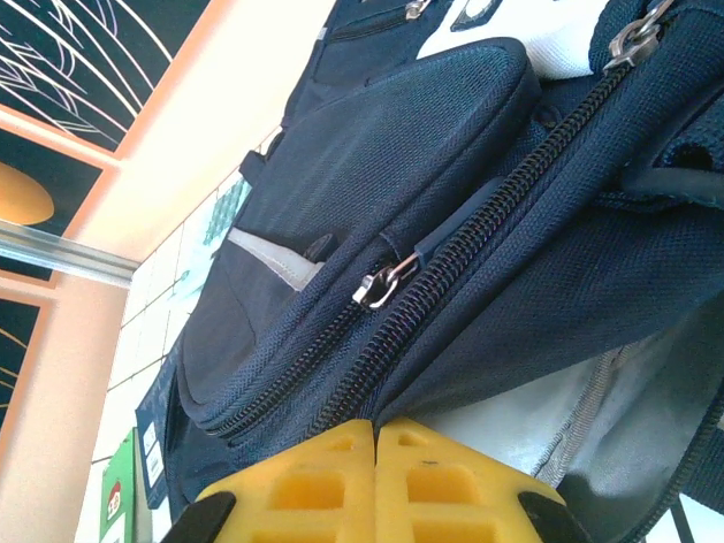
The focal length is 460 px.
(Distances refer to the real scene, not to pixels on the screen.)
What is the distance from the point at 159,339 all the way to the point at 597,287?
1.903ft

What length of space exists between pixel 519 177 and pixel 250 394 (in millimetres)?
81

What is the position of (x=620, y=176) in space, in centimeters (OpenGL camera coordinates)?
(5.2, 1.9, -9.1)

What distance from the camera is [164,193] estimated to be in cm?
63.2

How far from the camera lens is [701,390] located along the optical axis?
0.353 ft

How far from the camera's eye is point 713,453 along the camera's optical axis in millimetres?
129

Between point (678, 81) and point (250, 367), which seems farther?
point (250, 367)

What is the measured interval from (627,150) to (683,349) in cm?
5.7

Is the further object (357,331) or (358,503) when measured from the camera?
(357,331)

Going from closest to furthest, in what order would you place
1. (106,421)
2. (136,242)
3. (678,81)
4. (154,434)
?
(678,81), (154,434), (106,421), (136,242)

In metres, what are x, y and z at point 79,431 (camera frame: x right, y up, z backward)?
(-0.413, -0.235, -0.659)

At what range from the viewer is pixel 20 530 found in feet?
1.89

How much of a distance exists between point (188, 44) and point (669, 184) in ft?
1.55

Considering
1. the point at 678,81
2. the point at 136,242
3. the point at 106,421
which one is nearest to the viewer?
the point at 678,81

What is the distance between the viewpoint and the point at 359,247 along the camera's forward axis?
0.11 metres

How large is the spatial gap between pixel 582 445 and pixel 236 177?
0.49 metres

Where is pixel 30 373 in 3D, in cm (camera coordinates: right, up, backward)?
(-48.3, -14.8, -65.6)

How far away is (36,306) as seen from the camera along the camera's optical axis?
0.70 metres

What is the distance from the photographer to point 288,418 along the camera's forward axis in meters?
0.11

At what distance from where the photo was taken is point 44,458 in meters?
0.62

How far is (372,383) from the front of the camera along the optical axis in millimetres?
92
